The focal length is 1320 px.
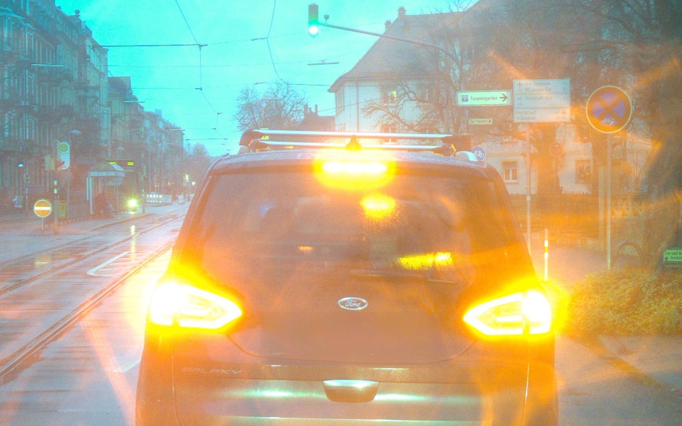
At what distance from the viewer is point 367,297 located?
5207mm

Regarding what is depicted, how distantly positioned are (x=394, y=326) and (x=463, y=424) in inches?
18.1

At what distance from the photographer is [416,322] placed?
516cm

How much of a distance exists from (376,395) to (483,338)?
1.58 ft

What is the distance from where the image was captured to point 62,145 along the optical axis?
4685 cm

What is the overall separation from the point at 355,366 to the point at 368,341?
0.41 ft

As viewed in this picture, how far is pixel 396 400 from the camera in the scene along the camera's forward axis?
5106 mm

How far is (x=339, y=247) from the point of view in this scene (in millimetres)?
5190

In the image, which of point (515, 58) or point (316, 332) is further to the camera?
point (515, 58)

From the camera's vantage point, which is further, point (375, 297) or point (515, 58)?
point (515, 58)

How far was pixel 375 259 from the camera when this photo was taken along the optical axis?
5223 millimetres

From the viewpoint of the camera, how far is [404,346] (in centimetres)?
516

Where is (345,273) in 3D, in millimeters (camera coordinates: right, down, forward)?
(18, 236, 5201)

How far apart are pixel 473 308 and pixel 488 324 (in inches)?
6.2

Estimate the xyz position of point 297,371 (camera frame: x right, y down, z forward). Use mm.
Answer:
(-166, 607, 5108)

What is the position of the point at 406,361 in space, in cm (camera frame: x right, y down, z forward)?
(25, 57, 513)

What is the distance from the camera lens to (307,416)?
201 inches

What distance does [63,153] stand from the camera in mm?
47740

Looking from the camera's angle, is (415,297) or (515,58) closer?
(415,297)

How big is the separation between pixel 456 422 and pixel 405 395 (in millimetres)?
232

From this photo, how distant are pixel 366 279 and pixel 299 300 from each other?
278 mm
